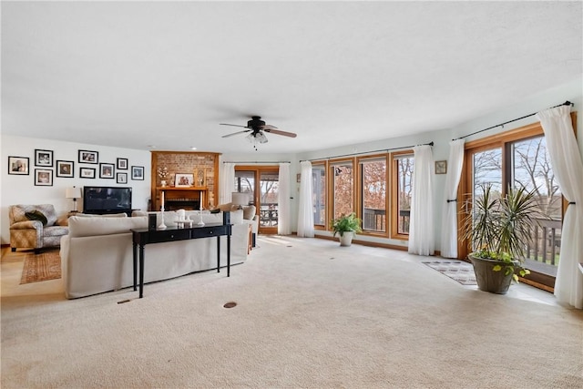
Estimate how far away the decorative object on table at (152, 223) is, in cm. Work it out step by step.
Edges: (152, 213), (152, 230)
Actual size ≈ 21.0 cm
Apparent size = 230 - 213 = 17 px
Focal length ≈ 270 px
Depth = focal length · actual size / apparent size = 270 · 21.0 / 17 = 333.5 cm
